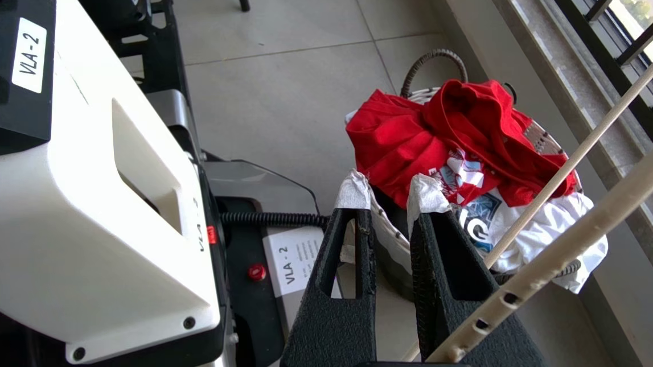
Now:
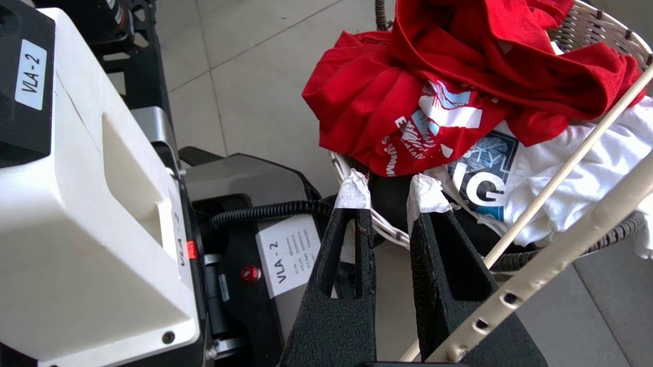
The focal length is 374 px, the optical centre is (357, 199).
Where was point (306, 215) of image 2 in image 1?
[316, 228]
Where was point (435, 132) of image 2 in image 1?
[460, 185]
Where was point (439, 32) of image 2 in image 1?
[460, 116]
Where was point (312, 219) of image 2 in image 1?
[321, 232]
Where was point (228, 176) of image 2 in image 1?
[237, 179]
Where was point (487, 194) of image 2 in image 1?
[479, 234]
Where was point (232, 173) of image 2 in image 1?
[239, 178]
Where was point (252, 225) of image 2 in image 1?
[260, 228]
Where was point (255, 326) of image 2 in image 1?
[256, 322]
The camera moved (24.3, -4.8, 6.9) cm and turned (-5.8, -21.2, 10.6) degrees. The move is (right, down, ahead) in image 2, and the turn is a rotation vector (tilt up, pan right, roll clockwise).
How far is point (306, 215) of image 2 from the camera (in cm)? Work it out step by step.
Match in image 1: (316, 228)
Lens distortion: small
Corrected for the turn = (316, 228) rotated by (5.8, 21.2, -10.6) degrees = (459, 184)
Parallax in x = 459 - 306 = 153 px
Pixels from centre = 459 - 357 = 102 px
Depth = (focal length * move right - pixels from centre * move ahead) / parallax = (374 * 24.3 - 102 * 6.9) / 153 = (9088.2 - 703.8) / 153 = 8384.4 / 153 = 54.8 cm
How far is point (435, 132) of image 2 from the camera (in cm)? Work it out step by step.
Match in image 1: (460, 185)
Lens distortion: small
Corrected for the turn = (460, 185) rotated by (5.8, 21.2, -10.6) degrees = (627, 102)
Parallax in x = 627 - 435 = 192 px
Pixels from centre = 627 - 357 = 270 px
Depth = (focal length * move right - pixels from centre * move ahead) / parallax = (374 * 24.3 - 270 * 6.9) / 192 = (9088.2 - 1863) / 192 = 7225.2 / 192 = 37.6 cm
